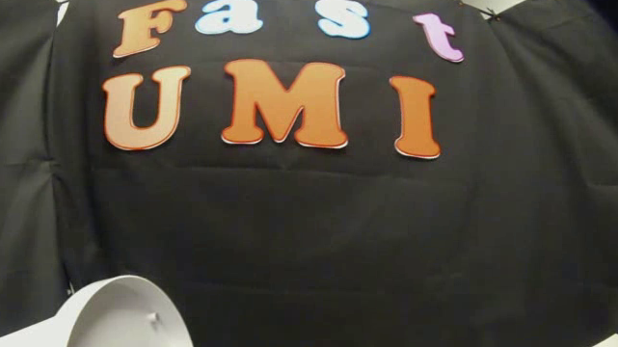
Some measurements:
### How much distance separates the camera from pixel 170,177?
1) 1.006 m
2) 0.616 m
1)

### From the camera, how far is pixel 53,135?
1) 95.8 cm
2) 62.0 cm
1)

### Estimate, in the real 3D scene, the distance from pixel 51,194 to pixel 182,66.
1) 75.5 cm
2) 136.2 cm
1)

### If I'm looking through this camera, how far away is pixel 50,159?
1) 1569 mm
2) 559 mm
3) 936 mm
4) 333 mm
3)

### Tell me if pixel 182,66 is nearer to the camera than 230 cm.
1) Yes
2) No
1)

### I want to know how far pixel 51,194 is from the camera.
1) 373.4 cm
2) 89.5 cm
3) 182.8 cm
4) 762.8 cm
2)

